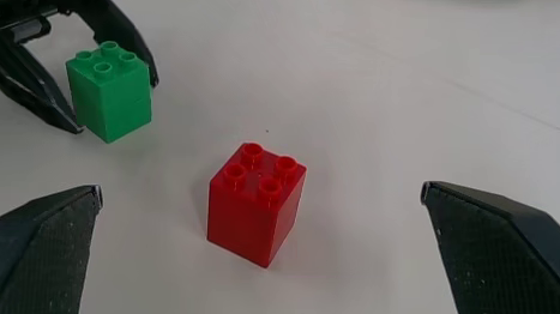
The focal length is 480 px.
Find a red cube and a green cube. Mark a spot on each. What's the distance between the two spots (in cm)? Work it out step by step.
Red cube: at (256, 192), depth ≈ 19.0 cm
Green cube: at (109, 82), depth ≈ 23.6 cm
Gap across the image ≈ 8.8 cm
Depth gap = 23.6 - 19.0 = 4.6 cm
Total distance = √(gap across the image² + depth gap²) = √(8.8² + 4.6²) = 9.9 cm
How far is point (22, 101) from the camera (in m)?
0.24
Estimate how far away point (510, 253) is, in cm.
7.2
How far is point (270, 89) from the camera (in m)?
0.31
